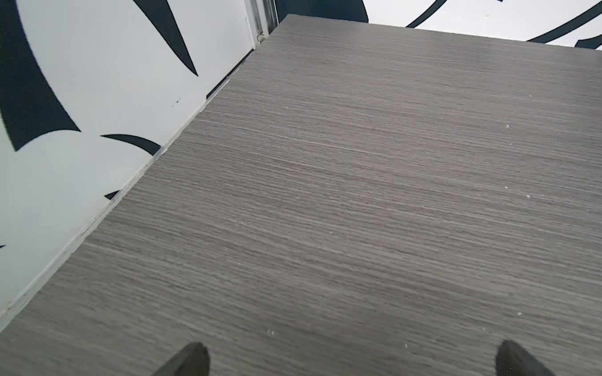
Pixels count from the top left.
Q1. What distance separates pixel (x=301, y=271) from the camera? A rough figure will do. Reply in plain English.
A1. That's 18 cm.

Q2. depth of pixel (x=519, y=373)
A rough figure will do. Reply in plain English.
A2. 7 cm.

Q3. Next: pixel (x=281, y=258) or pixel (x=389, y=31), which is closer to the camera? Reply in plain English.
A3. That's pixel (x=281, y=258).

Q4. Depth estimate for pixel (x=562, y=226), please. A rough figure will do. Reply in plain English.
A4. Looks like 17 cm.

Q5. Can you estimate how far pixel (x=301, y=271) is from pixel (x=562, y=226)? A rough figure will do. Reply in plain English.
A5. Roughly 17 cm.

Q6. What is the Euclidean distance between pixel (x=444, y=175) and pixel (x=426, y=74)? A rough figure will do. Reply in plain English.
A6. Just about 14 cm.

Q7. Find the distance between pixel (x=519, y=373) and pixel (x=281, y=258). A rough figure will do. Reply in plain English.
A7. About 13 cm apart.

